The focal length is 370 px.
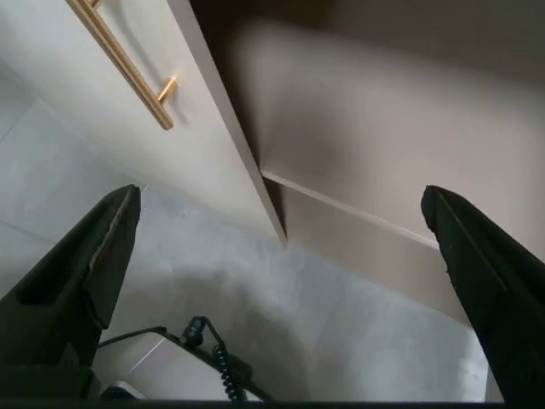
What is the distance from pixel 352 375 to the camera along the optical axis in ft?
2.46

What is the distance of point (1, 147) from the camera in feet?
1.99

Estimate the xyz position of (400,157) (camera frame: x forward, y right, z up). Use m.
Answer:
(0.455, 0.153, 0.057)

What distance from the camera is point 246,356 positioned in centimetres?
79.2

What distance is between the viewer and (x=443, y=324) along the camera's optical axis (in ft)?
2.50

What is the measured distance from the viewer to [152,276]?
34.92 inches

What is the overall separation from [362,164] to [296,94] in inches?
5.10

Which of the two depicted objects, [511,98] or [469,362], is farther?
[469,362]

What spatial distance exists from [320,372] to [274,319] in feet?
0.46

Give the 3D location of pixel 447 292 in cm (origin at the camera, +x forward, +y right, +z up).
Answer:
(66.7, 30.8, -15.5)

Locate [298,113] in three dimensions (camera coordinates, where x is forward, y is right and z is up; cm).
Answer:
(49.0, 3.3, 12.0)

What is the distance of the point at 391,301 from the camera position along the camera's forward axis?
0.79 metres

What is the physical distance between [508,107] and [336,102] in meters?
0.20

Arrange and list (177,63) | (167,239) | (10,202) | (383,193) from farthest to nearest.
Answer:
(167,239) → (10,202) → (383,193) → (177,63)

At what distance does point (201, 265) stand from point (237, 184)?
1.424 ft

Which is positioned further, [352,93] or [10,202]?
[10,202]

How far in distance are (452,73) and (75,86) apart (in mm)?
470

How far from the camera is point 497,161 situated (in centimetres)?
43.5

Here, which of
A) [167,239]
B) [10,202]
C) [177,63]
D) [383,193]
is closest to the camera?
[177,63]

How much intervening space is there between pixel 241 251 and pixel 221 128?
54.6 cm

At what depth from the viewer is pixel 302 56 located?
509mm

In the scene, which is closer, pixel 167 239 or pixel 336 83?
pixel 336 83

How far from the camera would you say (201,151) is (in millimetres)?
443
